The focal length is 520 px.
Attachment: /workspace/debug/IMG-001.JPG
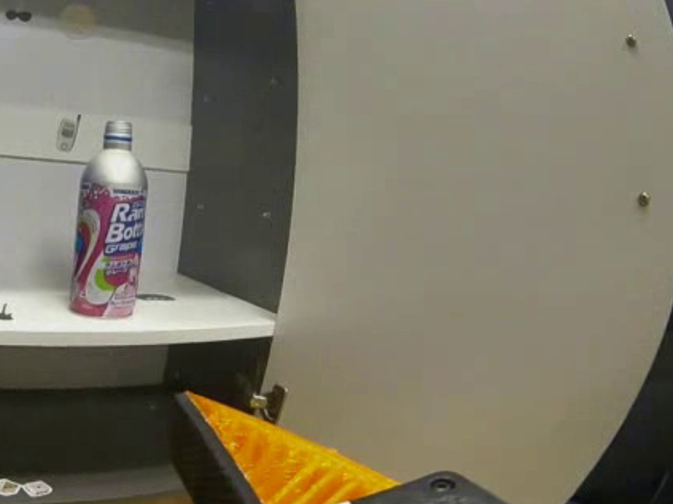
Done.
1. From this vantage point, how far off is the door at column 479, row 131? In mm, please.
340 mm.
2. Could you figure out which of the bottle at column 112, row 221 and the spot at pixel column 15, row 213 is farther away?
The spot at pixel column 15, row 213.
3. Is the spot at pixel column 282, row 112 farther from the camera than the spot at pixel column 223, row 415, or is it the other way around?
The spot at pixel column 282, row 112.
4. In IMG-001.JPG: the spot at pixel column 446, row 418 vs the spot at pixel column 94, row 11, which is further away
The spot at pixel column 94, row 11.
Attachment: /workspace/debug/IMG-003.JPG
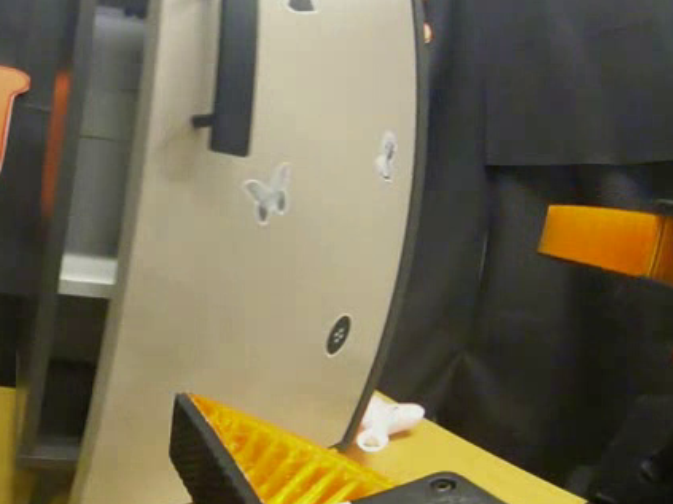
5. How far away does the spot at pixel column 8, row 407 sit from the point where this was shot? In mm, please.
620 mm.
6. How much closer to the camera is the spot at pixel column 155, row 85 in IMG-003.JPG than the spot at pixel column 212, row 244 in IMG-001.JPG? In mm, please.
344 mm.
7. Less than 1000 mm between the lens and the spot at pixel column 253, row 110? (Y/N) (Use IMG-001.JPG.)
Y.
